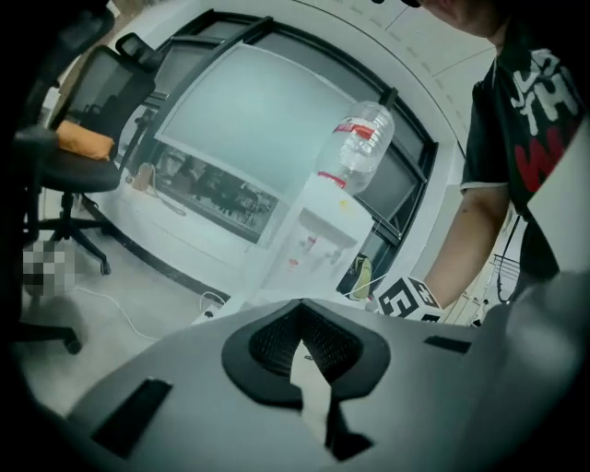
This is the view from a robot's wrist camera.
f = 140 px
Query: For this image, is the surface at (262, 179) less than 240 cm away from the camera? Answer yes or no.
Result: yes
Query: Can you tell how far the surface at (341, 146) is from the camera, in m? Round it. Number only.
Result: 0.46
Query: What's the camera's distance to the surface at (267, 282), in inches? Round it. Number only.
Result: 17
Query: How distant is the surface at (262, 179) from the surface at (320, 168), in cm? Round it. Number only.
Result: 68
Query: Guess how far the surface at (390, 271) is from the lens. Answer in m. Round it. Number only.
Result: 1.33
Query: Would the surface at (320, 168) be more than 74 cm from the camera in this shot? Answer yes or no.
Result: no
